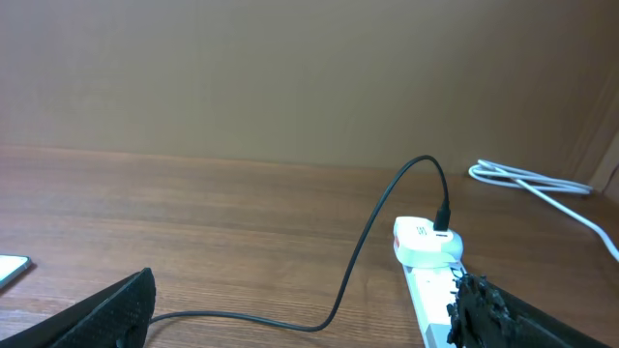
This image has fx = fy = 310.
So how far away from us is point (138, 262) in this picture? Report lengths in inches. Its depth is about 14.0in.
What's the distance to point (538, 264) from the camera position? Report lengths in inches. I'd estimate 15.3in.
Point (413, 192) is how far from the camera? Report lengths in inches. 21.4in, roughly.
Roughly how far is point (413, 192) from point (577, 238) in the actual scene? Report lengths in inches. Somewhere around 9.2in.
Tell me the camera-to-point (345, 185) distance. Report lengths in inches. It's about 21.9in away.
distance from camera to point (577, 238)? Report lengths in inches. Roughly 17.6in from the viewpoint.
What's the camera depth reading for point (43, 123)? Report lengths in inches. 24.4in, roughly.
